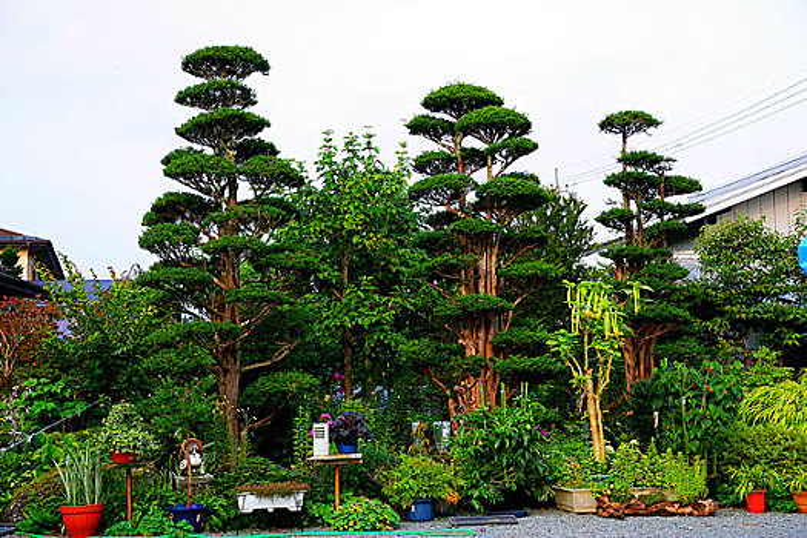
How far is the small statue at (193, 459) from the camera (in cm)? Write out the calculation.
Endpoints: (193, 437), (193, 474)
Real span ≈ 33.3 cm
Span in the image = 474 - 437 = 37 px
Focal length ≈ 750 px
Depth = focal length * real span / span in the image = 750 * 33.3 / 37 = 675.0 cm
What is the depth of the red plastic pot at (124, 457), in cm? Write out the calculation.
Endpoints: (110, 457), (136, 458)
Real span ≈ 22.7 cm
Span in the image = sqrt((136 - 110)^2 + (458 - 457)^2) = 26 px
Depth = focal length * real span / span in the image = 750 * 22.7 / 26 = 654.8 cm
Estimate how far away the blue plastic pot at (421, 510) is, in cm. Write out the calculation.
Endpoints: (408, 510), (435, 510)
Real span ≈ 25.7 cm
Span in the image = 435 - 408 = 27 px
Depth = focal length * real span / span in the image = 750 * 25.7 / 27 = 713.9 cm
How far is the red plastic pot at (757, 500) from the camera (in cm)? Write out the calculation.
Endpoints: (755, 490), (755, 513)
Real span ≈ 23.6 cm
Span in the image = 513 - 490 = 23 px
Depth = focal length * real span / span in the image = 750 * 23.6 / 23 = 769.6 cm
